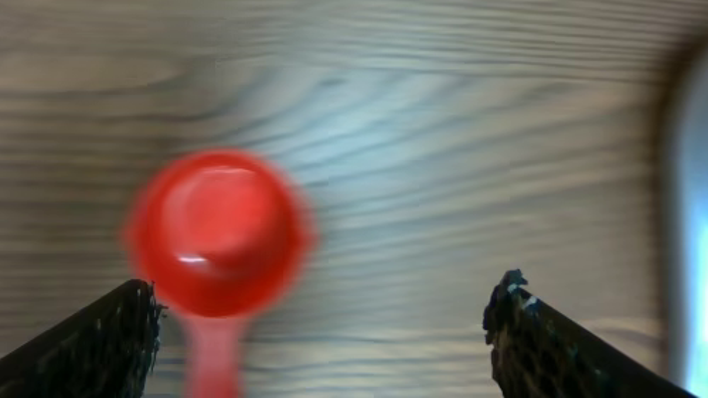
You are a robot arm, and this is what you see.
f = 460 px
the red scoop range from camera: 0.19 meters.
L/R of the red scoop w.r.t. gripper: Left.
